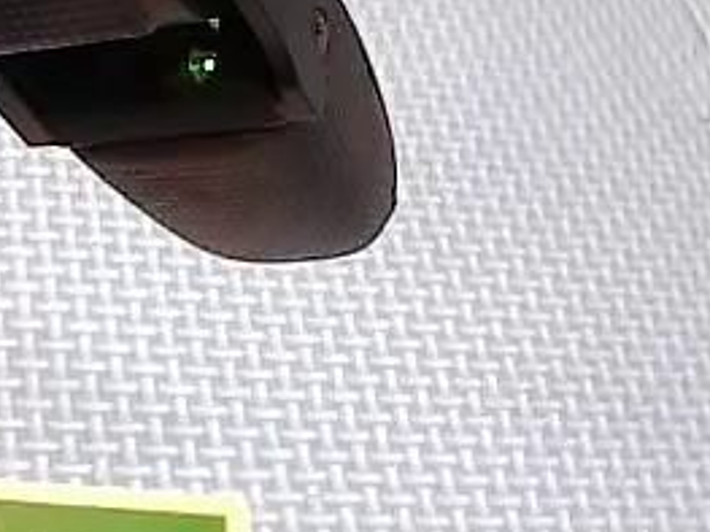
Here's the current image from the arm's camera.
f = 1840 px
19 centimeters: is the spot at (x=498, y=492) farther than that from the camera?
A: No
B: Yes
B: Yes

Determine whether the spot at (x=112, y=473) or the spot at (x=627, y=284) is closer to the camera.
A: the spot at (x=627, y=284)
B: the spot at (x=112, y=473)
B: the spot at (x=112, y=473)

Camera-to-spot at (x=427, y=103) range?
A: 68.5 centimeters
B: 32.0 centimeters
B: 32.0 centimeters

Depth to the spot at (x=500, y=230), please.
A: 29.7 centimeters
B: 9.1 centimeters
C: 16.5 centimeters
A: 29.7 centimeters

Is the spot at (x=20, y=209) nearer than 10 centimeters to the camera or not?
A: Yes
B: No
B: No

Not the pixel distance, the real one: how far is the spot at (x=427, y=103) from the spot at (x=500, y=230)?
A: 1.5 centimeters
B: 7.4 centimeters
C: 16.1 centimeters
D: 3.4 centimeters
D: 3.4 centimeters

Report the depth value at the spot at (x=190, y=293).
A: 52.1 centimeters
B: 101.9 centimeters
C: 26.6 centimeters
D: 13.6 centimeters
C: 26.6 centimeters

